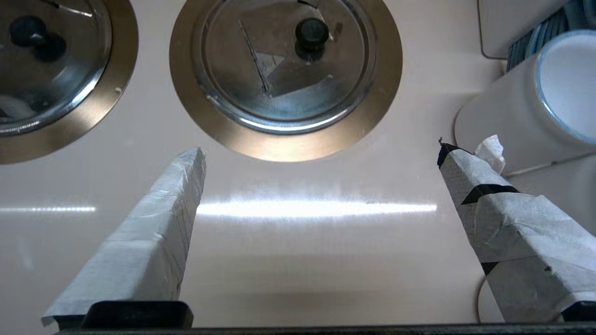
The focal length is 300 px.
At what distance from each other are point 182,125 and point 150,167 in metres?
0.066

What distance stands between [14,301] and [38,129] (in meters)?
0.206

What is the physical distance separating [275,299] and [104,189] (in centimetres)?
25.0

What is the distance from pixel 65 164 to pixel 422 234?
45.3 cm

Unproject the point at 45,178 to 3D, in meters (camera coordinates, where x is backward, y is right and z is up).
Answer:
(-0.370, -0.319, -0.013)

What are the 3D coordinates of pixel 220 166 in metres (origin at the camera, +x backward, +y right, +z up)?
(-0.378, -0.100, 0.003)

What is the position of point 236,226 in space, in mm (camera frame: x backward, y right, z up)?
(-363, -77, -71)

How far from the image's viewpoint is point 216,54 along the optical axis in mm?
400

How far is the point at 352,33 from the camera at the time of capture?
41.1cm

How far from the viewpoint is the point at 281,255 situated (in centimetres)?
35.6

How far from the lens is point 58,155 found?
0.375 metres

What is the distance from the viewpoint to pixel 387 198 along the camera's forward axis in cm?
37.1

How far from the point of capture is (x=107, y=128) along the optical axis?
0.384 metres

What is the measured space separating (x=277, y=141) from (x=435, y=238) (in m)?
0.228

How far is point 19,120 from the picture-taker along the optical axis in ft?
1.223

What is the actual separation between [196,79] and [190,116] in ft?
0.169

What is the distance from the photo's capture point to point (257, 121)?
0.381 metres

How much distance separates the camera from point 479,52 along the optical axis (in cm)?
40.9
